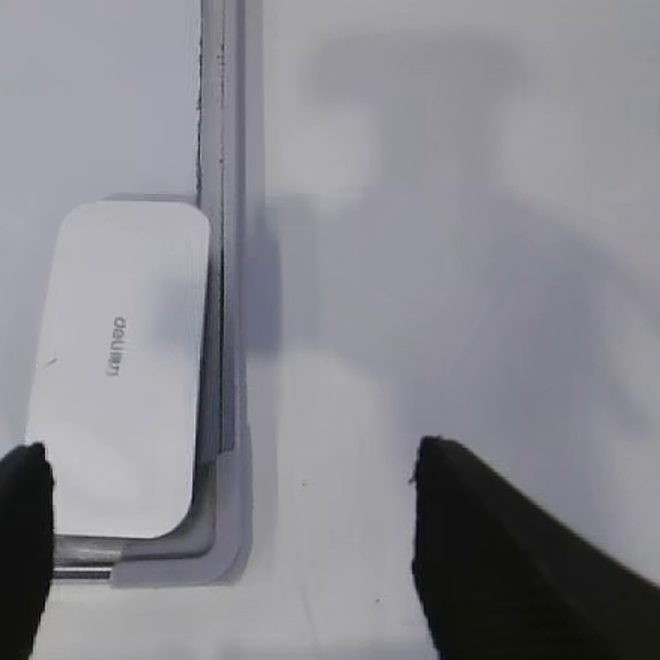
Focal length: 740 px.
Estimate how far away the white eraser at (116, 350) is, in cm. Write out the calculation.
True size ≈ 13.4 cm
Opposite edges: (104, 535), (127, 202)
Apparent size = √((127 - 104)² + (535 - 202)²) = 334 px
Distance = focal length · true size / apparent size = 740 · 13.4 / 334 = 29.7 cm
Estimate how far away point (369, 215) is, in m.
0.340
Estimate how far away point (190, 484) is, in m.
0.262
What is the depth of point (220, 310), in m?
0.314
